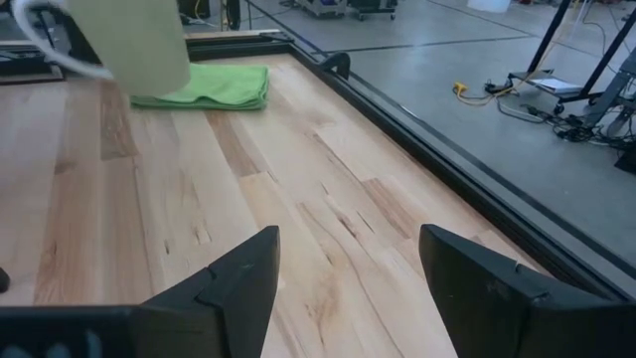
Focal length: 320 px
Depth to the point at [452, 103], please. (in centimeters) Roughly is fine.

~264 cm

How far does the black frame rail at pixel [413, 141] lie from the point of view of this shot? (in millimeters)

~429 mm

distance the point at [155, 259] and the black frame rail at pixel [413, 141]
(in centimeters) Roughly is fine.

~33 cm

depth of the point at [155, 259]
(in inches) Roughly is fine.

~11 in

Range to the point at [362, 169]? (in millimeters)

~397 mm

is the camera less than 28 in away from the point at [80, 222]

Yes

